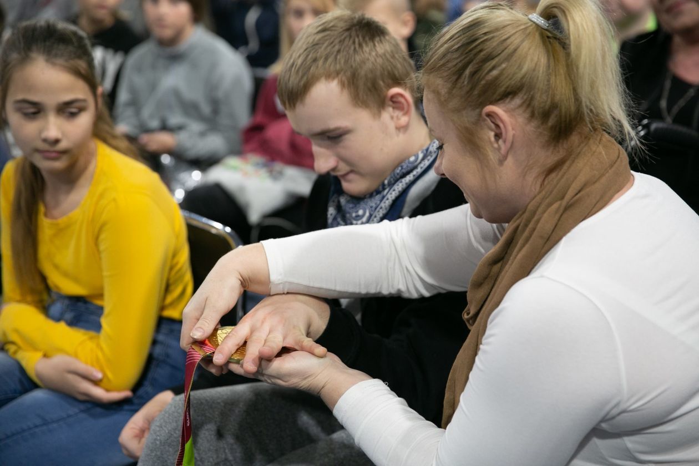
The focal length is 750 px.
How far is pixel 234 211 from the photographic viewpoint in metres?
2.91

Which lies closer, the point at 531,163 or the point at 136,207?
the point at 531,163

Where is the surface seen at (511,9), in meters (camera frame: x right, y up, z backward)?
(0.23, 0.32, -1.08)

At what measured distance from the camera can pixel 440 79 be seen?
1.05 meters

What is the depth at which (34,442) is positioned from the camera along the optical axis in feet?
4.85

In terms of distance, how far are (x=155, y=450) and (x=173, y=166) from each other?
218cm

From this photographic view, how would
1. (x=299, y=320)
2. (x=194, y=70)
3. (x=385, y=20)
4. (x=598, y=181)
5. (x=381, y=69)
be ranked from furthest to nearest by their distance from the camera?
1. (x=194, y=70)
2. (x=385, y=20)
3. (x=381, y=69)
4. (x=299, y=320)
5. (x=598, y=181)

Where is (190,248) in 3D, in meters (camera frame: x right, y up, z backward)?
(-0.38, -0.04, -1.77)

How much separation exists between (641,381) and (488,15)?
53 cm

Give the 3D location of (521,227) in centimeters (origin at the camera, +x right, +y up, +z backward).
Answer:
(24, 1, -103)

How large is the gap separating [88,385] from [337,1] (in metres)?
2.09

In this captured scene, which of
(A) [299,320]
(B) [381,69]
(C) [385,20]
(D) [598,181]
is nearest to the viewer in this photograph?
(D) [598,181]

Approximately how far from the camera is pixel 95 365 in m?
1.60

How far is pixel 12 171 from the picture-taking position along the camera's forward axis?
1.83 meters

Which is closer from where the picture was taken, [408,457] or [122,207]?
[408,457]

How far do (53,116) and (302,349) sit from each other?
0.88 m

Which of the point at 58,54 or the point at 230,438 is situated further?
the point at 58,54

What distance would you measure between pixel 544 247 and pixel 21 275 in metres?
1.30

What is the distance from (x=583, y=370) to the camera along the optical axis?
2.86 feet

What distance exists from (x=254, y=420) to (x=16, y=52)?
99cm

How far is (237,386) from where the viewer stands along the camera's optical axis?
55.5 inches

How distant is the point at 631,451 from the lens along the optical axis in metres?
0.97

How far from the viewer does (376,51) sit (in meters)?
1.53
